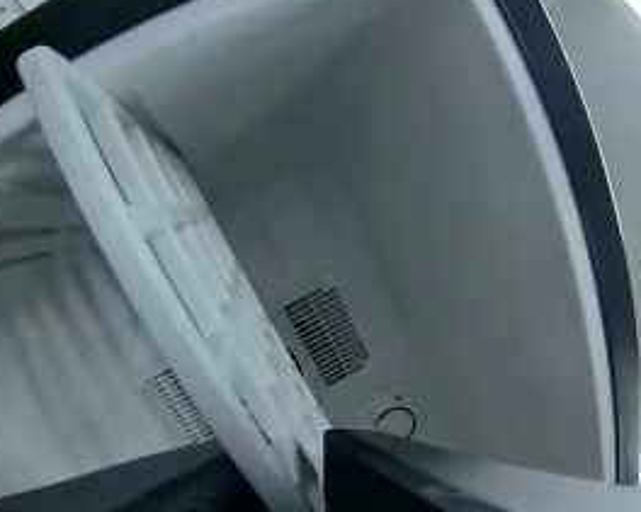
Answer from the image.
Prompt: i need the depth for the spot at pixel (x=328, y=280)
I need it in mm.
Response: Around 316 mm.

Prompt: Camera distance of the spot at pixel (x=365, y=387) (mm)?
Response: Around 338 mm.

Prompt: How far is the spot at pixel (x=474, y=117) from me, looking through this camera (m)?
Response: Around 0.132 m.

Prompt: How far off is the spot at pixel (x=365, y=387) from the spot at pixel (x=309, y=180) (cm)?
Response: Around 19.8 cm.

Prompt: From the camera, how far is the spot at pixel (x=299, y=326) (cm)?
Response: Around 31.6 cm.

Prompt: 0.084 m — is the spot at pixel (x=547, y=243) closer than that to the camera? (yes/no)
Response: No.

